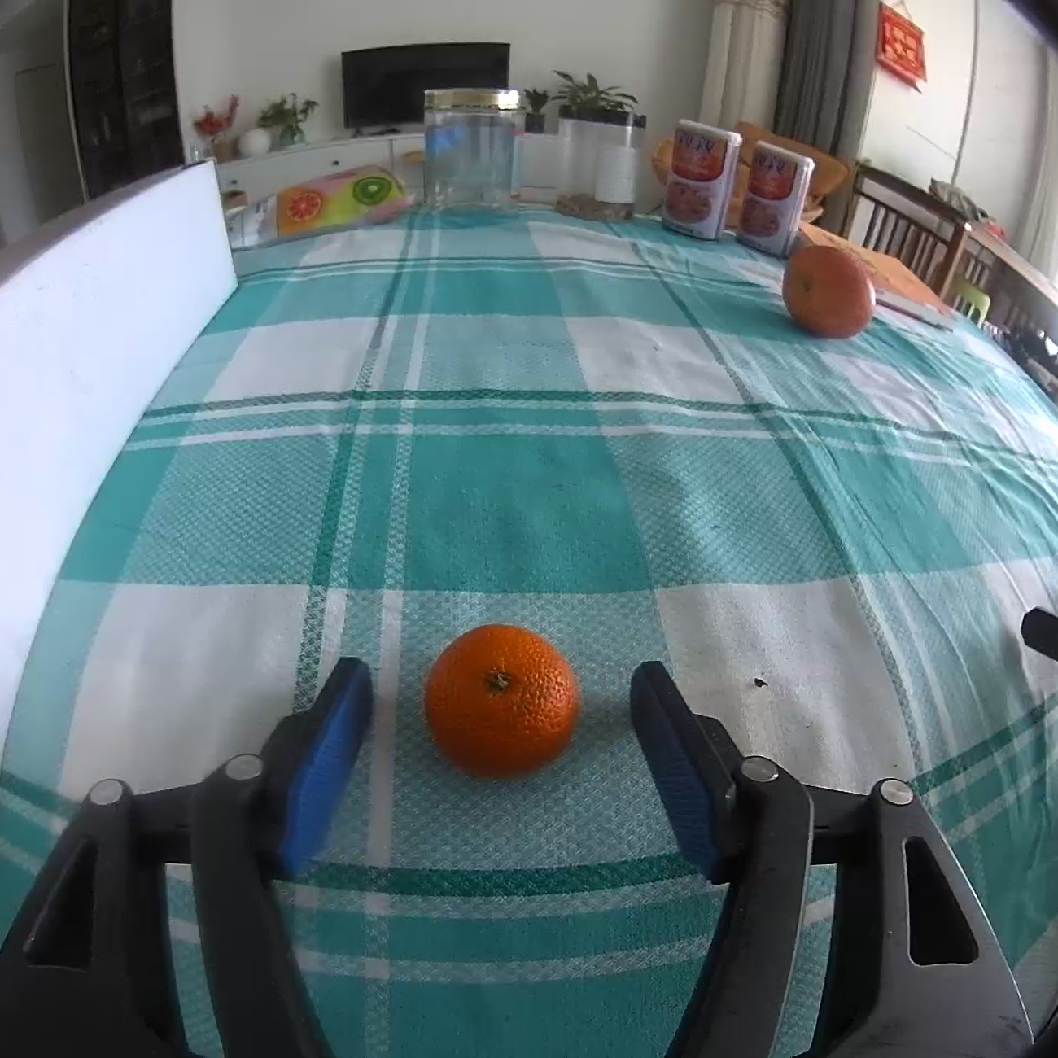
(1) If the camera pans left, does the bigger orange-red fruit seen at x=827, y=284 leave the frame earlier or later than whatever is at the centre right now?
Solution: earlier
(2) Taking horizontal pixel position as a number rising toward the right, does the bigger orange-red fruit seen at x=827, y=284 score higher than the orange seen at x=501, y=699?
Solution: yes
